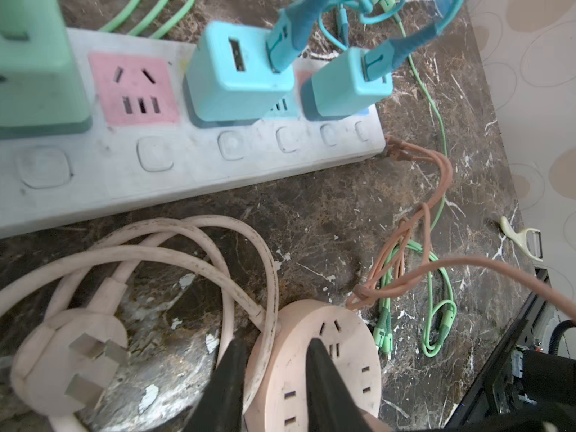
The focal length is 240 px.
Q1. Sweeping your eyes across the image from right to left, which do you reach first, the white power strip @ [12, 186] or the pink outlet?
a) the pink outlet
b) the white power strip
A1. a

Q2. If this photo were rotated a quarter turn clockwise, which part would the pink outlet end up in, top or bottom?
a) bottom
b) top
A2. b

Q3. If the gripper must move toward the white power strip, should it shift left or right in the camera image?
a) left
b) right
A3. a

